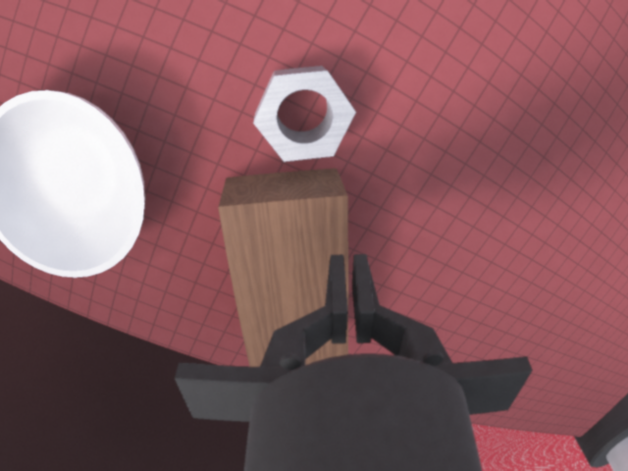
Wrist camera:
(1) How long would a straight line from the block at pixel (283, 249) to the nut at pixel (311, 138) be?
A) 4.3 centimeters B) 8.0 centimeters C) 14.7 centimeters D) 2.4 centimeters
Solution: A
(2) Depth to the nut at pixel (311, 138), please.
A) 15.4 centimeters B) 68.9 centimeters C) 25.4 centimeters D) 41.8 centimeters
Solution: A
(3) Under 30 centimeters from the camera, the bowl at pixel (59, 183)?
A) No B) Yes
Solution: B
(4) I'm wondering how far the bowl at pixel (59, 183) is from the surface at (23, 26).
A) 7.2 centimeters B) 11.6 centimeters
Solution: A
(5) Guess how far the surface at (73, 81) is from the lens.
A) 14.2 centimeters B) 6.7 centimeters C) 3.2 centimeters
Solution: A
